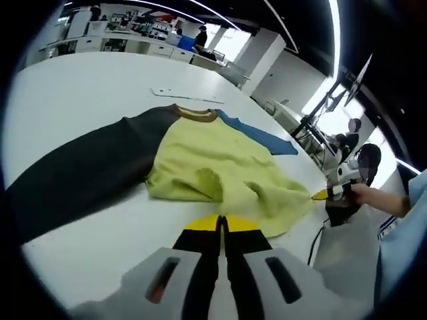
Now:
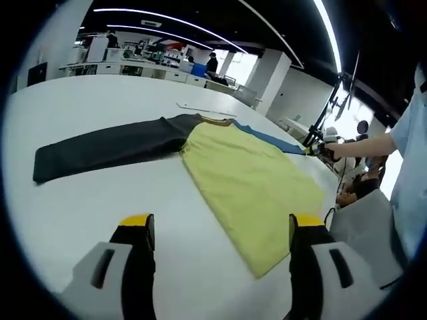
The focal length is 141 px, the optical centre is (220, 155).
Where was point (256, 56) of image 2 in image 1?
[249, 34]
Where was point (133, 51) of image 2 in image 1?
[120, 23]
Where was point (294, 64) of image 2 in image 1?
[289, 47]
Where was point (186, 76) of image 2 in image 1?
[172, 49]
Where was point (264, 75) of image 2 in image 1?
[255, 53]
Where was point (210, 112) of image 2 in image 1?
[191, 99]
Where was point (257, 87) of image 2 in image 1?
[246, 65]
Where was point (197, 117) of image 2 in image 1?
[173, 111]
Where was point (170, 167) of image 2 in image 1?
[132, 213]
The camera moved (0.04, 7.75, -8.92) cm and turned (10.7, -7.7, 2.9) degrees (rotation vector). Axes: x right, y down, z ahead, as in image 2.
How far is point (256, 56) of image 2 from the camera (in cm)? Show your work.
Match in image 1: (249, 34)
Lens distortion: too large to triangulate
Estimated depth ≈ 460.2 cm
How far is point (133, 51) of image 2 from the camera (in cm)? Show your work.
Match in image 1: (120, 23)
Lens distortion: too large to triangulate
Estimated depth ≈ 343.8 cm
